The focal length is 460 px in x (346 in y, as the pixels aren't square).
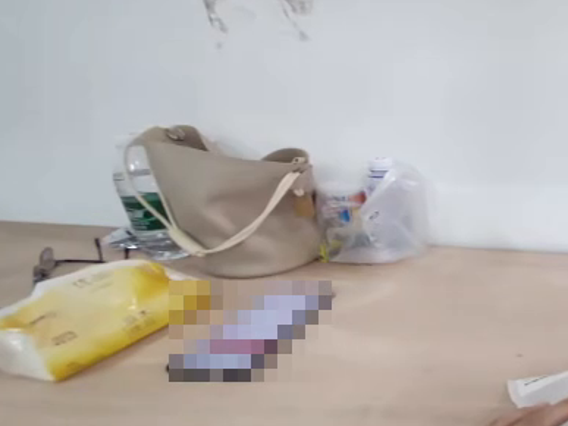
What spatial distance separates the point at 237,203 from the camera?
0.601 metres

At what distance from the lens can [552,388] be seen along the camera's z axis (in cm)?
29.3

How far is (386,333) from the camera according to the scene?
0.461m

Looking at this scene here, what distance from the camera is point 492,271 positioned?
545 mm

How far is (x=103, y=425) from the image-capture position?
43.9cm

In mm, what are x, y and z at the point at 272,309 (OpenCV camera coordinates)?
(-9, 134, 547)

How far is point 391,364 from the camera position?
1.352 ft

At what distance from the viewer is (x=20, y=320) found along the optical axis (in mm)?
524

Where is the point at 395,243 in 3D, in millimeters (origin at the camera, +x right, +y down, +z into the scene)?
(130, 51, 592)

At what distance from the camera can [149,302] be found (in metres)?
0.569

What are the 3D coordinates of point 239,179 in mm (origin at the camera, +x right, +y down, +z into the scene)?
(-42, -49, 583)

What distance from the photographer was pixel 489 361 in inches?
14.86
